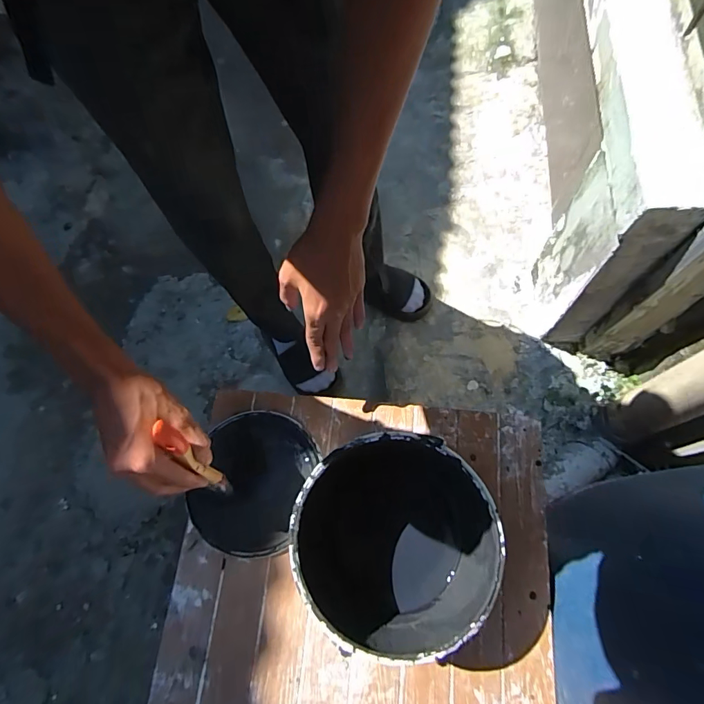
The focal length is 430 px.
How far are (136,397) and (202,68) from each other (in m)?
0.395

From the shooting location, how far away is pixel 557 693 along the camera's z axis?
47.5 cm

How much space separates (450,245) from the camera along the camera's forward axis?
3.906ft

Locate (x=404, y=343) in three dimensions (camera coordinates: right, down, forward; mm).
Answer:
(131, -21, 1066)

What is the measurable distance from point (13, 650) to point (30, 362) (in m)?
0.661

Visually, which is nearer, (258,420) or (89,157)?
(258,420)

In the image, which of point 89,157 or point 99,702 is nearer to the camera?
point 99,702

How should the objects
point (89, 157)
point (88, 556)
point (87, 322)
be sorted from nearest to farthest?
point (87, 322) < point (88, 556) < point (89, 157)

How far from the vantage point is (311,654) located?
19.69 inches

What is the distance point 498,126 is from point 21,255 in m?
1.363

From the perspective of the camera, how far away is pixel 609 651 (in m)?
0.388

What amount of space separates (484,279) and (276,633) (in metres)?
0.932

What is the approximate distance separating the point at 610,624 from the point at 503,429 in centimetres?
23.8

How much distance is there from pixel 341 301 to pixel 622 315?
64.3cm

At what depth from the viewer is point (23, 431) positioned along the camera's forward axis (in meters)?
1.086

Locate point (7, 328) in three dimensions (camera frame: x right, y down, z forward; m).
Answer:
(-0.924, -0.062, 1.155)

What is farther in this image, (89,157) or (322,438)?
(89,157)

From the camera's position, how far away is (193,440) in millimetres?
423

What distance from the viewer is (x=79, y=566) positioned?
0.966 metres

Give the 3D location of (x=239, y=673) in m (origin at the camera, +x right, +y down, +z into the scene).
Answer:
(-0.129, 0.369, 0.494)

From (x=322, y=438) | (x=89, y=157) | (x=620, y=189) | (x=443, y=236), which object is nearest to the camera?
(x=322, y=438)

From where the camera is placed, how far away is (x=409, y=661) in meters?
0.339

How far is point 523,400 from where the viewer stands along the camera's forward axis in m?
1.001
